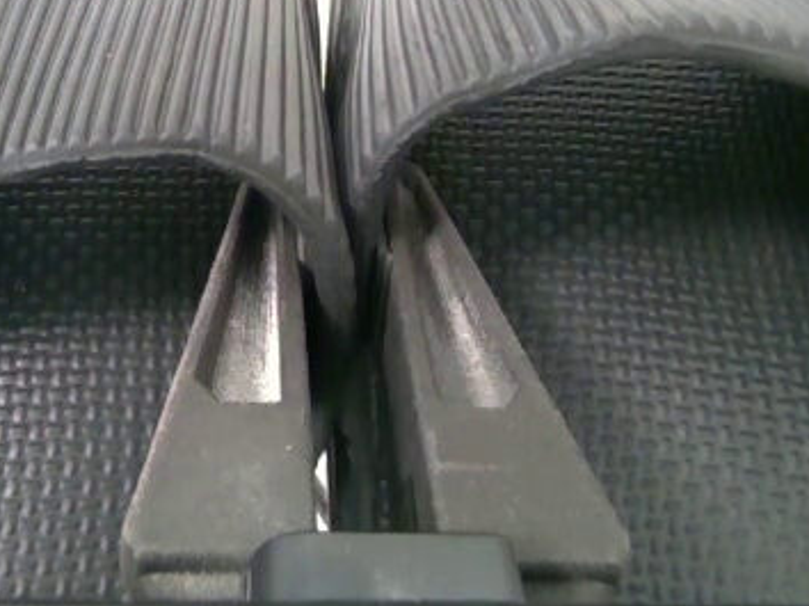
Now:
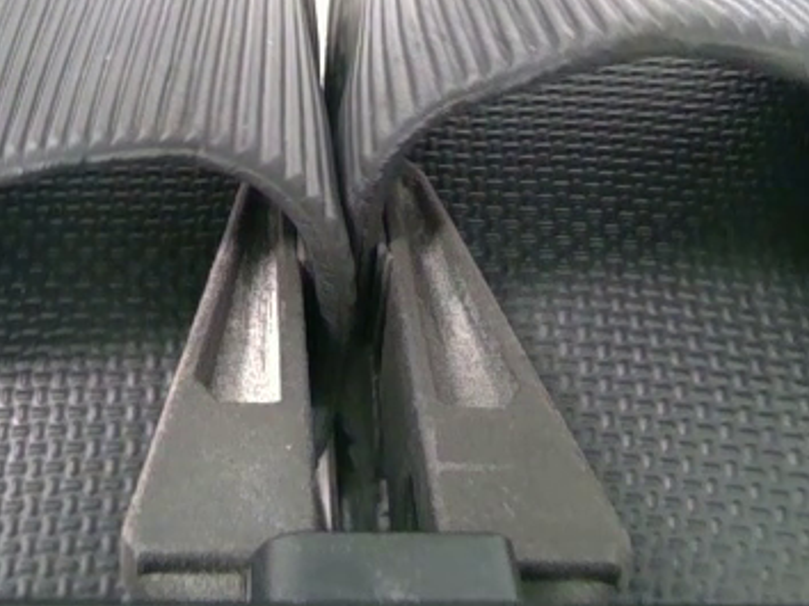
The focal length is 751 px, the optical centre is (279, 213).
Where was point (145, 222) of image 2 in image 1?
moved
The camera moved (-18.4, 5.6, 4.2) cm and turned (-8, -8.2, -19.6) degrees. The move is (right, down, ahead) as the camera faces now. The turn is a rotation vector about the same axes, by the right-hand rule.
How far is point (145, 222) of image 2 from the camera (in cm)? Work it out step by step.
Same point in image 1: it moved, so can't triangulate
Depth: about 12.3 cm
